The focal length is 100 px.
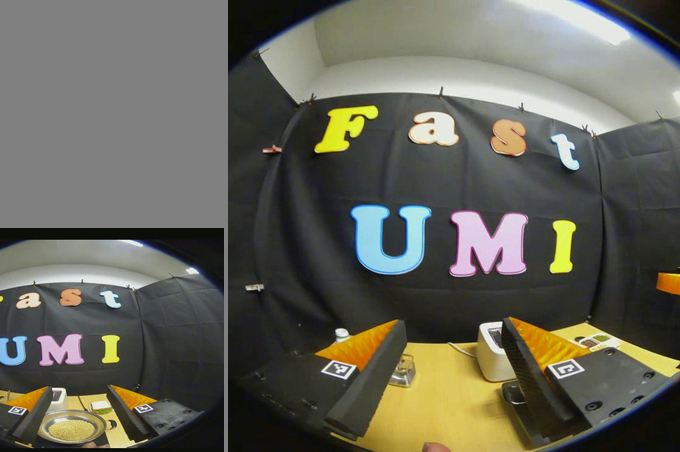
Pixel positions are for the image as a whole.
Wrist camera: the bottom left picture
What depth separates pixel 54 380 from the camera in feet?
2.036

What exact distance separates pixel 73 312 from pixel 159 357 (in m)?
0.844

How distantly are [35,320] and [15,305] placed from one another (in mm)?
289

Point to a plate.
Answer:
[91, 408]

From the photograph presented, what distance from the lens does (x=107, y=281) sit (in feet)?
2.895

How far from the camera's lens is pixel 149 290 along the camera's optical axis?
2.769 ft

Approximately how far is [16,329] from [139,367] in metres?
1.136

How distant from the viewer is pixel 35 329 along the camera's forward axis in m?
0.595

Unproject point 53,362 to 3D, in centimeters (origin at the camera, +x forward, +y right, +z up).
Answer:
(63.3, -41.3, -18.1)

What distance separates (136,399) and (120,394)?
26 mm

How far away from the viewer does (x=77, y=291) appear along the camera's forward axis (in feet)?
2.449

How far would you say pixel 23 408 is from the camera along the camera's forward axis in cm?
4.5

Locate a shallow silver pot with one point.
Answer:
(94, 420)

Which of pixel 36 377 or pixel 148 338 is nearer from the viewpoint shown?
pixel 36 377

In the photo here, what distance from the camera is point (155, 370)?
0.861m

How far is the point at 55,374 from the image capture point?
62.9 centimetres

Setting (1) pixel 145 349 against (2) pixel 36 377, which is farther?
(1) pixel 145 349

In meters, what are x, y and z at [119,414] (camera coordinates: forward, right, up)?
(0.084, 0.018, -0.089)

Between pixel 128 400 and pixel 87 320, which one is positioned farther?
pixel 87 320
